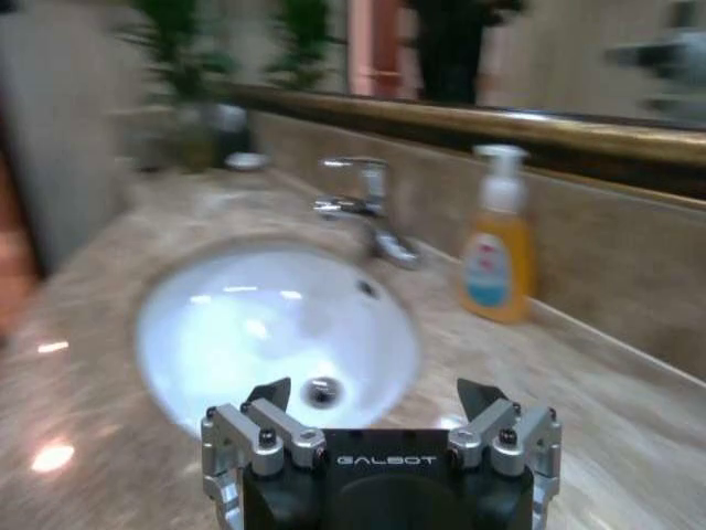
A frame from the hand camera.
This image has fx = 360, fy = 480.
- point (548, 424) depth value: 15 cm
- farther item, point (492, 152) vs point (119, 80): point (119, 80)
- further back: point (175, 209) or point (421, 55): point (421, 55)
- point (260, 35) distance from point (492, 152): 121 cm
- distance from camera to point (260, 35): 136 cm
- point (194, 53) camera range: 100 cm
